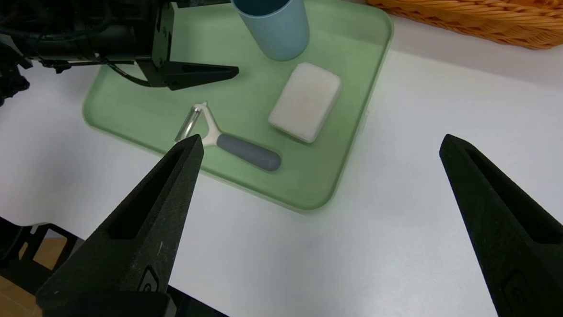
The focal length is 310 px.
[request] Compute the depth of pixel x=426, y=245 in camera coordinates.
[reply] I'd say 32.8 cm.
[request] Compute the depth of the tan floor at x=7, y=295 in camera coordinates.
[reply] I'd say 117.4 cm.
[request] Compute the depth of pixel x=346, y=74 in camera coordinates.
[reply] I'd say 38.6 cm.
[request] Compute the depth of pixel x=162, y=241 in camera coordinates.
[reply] I'd say 8.4 cm.
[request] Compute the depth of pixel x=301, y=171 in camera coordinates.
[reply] I'd say 37.4 cm.
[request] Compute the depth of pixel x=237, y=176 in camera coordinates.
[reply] I'd say 39.0 cm.
